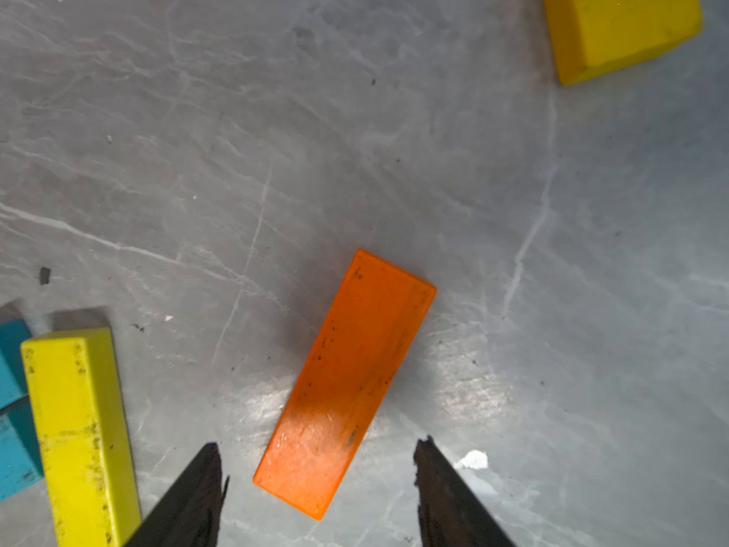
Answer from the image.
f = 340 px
the spot at (53, 224) depth (from camera) ... 5 inches.
viewer distance to the spot at (116, 114) ... 5 inches.
Distance (the spot at (538, 73), the spot at (21, 381)) ... 9 inches.
the spot at (711, 211) distance to camera ... 5 inches.
distance from camera to the spot at (538, 73) ... 5 inches.
distance camera to the spot at (21, 381) ... 5 inches.
